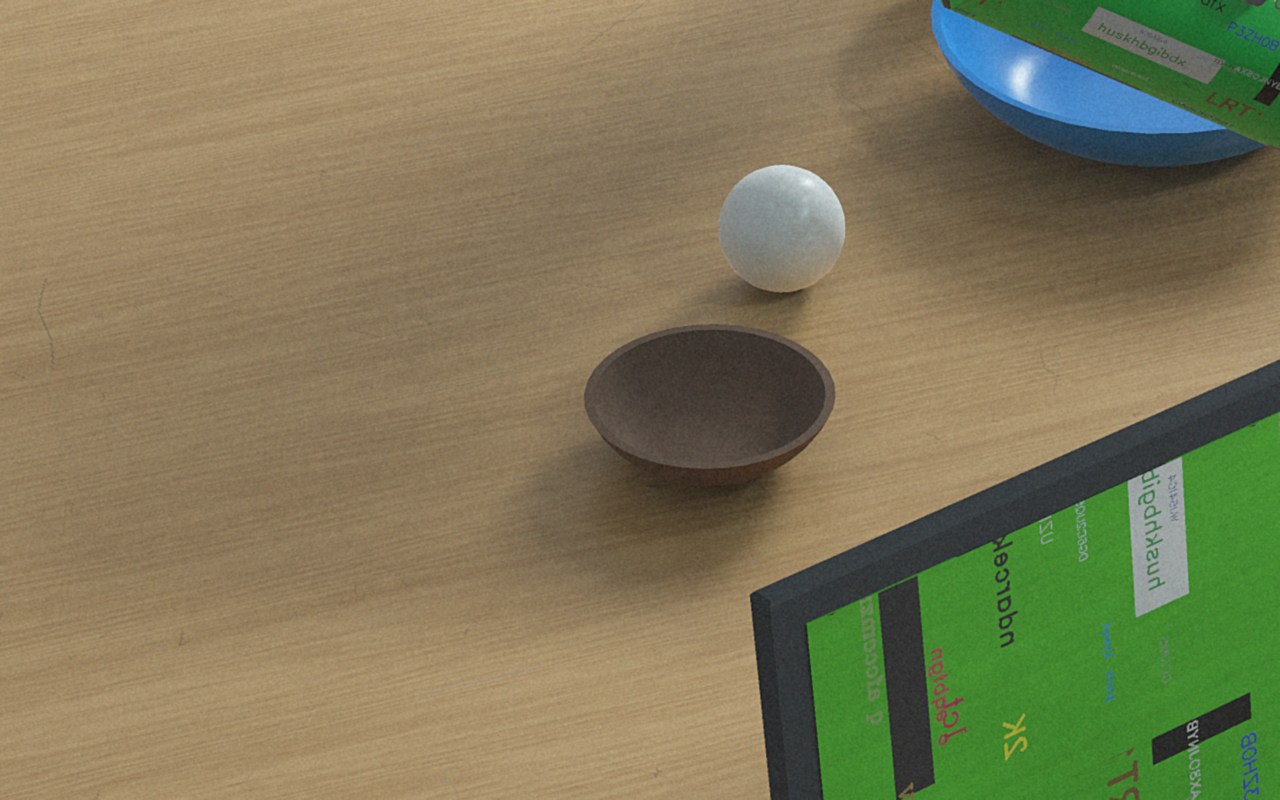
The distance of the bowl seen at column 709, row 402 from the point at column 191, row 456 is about 0.16 m.
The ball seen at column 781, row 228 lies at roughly 1.60 m from the camera.
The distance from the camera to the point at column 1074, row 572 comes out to 1.20 m.
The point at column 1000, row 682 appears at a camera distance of 1.20 m.
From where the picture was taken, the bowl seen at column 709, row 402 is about 1.57 m away.
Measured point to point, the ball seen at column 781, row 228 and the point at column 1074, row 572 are 0.41 m apart.
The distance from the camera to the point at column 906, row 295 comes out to 1.62 m.
